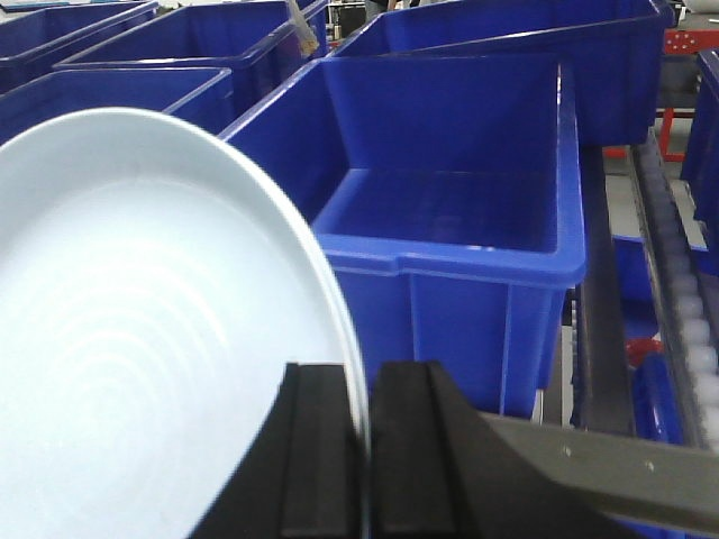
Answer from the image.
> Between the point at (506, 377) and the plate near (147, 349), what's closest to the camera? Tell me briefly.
The plate near (147, 349) is nearer.
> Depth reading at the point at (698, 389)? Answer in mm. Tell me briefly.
Close to 443 mm.
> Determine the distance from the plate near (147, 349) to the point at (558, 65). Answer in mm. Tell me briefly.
Best guess: 626 mm.
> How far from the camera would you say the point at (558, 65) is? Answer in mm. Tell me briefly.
It's roughly 656 mm from the lens.
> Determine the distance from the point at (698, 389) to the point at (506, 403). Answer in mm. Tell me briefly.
I'd say 160 mm.
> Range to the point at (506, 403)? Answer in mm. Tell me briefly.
Maybe 418 mm.
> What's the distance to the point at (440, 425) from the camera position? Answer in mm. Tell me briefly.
Maybe 94 mm.
